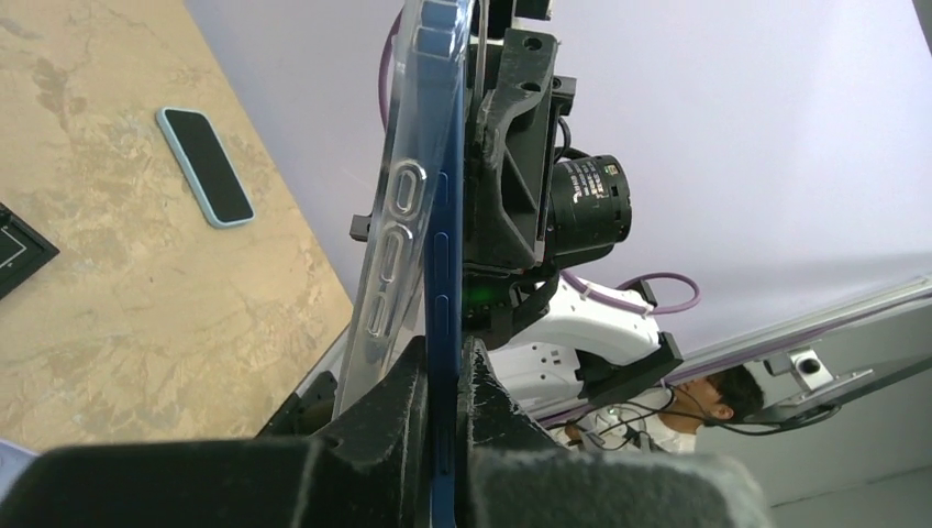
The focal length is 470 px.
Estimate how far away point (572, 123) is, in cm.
69.1
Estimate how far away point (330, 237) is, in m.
0.787
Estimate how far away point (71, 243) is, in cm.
39.8
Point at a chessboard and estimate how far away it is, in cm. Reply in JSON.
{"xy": [28, 252], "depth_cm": 34.5}
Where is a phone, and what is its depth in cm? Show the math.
Pixel: (186, 125)
Endpoints: (177, 108), (236, 226)
Apparent span = sqrt((236 - 177)**2 + (226 - 108)**2) = 132 px
Real span ~ 15.5 cm
Distance = focal length * real span / apparent span = 470 * 15.5 / 132 = 55.2 cm
